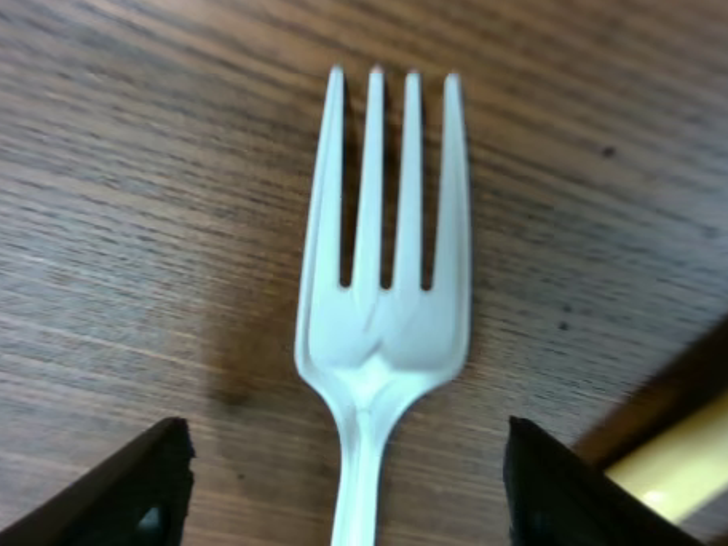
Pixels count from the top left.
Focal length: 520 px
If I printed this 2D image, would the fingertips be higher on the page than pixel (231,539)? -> Yes
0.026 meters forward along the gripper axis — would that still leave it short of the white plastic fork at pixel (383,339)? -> No
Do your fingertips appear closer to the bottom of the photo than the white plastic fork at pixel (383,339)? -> Yes
